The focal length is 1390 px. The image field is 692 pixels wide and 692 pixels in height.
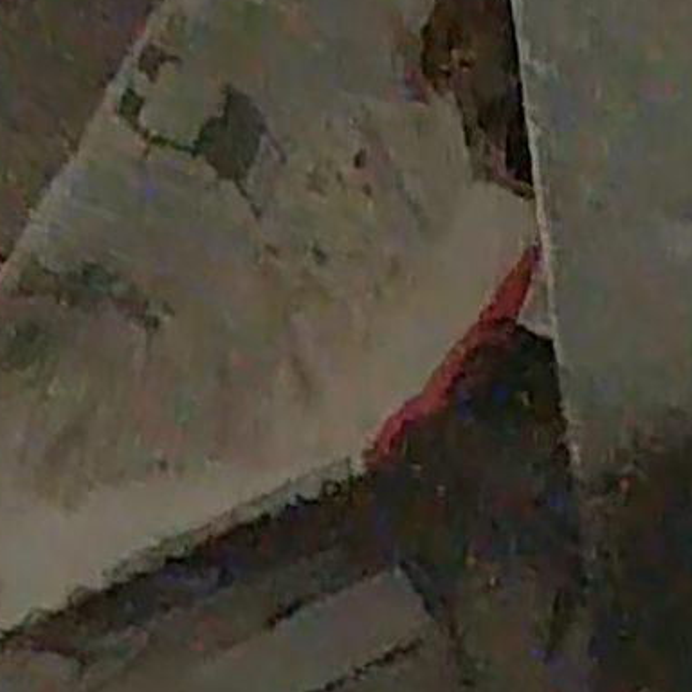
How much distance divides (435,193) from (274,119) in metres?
0.13

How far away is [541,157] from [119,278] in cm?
40.2

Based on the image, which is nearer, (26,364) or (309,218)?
(309,218)

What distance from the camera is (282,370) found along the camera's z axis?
2.410 feet

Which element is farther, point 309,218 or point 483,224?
point 309,218

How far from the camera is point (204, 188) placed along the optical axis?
0.76m

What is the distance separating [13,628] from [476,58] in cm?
42.6

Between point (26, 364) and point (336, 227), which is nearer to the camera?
point (336, 227)

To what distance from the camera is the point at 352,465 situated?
672 millimetres

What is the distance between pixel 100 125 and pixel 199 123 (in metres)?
0.06

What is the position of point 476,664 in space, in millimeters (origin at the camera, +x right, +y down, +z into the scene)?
(67, 163, 720)

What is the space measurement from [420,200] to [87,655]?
0.33 meters

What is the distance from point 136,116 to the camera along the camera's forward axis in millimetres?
751

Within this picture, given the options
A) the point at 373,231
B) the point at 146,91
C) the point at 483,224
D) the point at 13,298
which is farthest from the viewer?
the point at 13,298

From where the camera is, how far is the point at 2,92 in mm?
795

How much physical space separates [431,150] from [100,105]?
23.1 centimetres

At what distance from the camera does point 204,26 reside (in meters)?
0.71

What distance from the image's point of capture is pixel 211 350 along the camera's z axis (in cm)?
77.7

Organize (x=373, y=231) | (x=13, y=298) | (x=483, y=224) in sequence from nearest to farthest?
(x=483, y=224) → (x=373, y=231) → (x=13, y=298)

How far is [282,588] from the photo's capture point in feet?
2.41

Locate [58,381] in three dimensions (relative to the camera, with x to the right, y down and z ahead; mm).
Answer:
(-165, 20, 820)

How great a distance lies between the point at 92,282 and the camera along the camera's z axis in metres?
0.80

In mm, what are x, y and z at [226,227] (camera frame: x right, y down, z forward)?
(-65, -64, 762)
